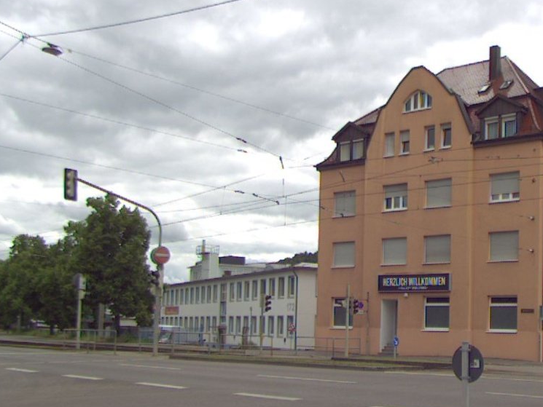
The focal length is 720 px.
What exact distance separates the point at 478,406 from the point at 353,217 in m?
35.6

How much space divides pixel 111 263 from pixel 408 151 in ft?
112

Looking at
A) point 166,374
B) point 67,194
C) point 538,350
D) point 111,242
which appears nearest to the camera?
point 166,374

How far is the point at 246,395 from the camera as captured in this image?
1163 cm

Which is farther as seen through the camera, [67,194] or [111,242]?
[111,242]

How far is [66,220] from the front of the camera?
82.9 metres

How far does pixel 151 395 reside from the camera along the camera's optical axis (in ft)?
39.3

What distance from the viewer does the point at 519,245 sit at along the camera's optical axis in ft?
123

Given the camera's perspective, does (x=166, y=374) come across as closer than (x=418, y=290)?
Yes

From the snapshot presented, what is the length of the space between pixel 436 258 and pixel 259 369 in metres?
25.5

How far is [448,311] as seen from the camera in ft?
130

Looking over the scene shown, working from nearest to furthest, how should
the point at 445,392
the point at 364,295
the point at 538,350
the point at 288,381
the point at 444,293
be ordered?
the point at 445,392 < the point at 288,381 < the point at 538,350 < the point at 444,293 < the point at 364,295

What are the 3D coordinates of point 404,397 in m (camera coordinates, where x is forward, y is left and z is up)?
(10.93, -2.11, -2.92)

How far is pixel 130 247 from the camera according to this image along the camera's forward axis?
223 ft

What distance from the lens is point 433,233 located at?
41319mm

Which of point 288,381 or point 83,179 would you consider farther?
point 83,179

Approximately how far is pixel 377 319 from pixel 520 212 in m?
10.8

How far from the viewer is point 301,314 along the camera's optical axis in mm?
60309

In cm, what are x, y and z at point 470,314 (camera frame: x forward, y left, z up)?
(3886, -1117, -593)

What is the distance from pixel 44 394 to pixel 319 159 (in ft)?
121

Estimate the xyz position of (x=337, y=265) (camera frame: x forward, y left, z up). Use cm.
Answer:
(4590, -434, -377)

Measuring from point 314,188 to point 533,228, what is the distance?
50.8 feet

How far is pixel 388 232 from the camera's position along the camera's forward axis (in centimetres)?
4335
